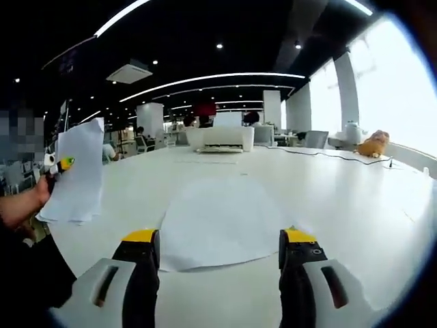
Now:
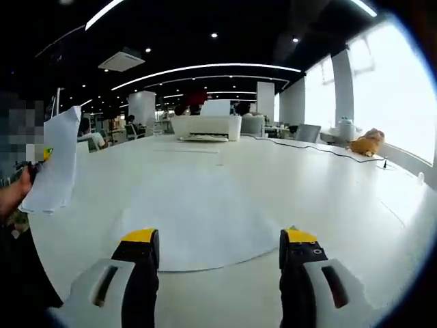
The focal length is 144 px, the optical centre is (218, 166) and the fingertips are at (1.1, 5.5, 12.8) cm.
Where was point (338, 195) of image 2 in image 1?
[348, 195]
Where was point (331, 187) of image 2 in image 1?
[341, 189]
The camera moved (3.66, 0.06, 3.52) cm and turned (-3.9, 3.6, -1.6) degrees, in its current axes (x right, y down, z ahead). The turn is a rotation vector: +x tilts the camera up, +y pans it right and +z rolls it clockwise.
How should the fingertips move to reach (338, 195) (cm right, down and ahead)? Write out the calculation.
In image 1: (348, 195)
Lens distortion: too large to triangulate
Depth by eye: about 21.5 cm
Right of the camera: about 24.5 cm
Down from the camera: about 5.9 cm
Offset = (right, down, depth) - fingertips = (24.5, 5.9, 21.5) - (1.1, 5.5, 12.8) = (23.4, 0.4, 8.7) cm
Between the fingers? no
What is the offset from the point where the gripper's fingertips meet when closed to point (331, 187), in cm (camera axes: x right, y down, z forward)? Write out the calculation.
In image 1: (341, 189)
Lens distortion: too large to triangulate
Depth by eye: about 24.8 cm
Right of the camera: about 25.3 cm
Down from the camera: about 4.8 cm
Offset = (right, down, depth) - fingertips = (25.3, 4.8, 24.8) - (1.1, 5.5, 12.8) = (24.2, -0.7, 12.0) cm
Between the fingers? no
